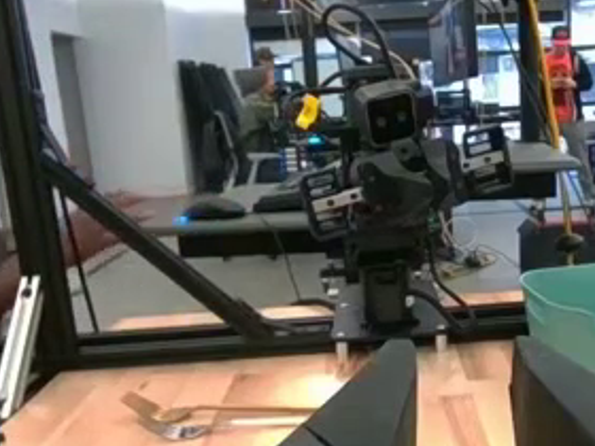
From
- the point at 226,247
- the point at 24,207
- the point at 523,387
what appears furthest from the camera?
the point at 226,247

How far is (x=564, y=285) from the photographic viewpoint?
27.18 inches

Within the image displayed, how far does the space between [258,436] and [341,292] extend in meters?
0.318

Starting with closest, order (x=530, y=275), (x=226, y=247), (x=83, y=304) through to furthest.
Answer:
(x=530, y=275), (x=83, y=304), (x=226, y=247)

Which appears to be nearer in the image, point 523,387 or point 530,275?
point 523,387

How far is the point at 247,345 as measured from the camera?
76.0cm

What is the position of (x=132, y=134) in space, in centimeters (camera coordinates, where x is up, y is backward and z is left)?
(68.9, -572.0, 126.3)

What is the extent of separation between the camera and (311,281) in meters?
1.194

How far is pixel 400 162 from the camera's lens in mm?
585

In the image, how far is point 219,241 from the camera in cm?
126.4

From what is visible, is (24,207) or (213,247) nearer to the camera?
(24,207)

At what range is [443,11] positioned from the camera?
4.147 feet

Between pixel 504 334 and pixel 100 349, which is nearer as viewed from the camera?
pixel 504 334

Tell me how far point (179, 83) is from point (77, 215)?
4.938 m

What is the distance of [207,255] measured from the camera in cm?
128.2

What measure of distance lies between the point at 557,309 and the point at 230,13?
531.5 cm

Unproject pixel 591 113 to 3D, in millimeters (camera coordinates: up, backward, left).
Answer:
(851, -5075, -2269)

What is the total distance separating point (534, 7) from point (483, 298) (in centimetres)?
79.0

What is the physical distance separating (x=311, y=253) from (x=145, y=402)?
1.973 ft

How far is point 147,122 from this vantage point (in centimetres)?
567.9

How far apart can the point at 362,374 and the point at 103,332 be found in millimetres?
786

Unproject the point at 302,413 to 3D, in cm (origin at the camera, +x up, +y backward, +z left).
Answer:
(-16.8, -61.1, -0.6)

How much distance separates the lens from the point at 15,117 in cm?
73.8
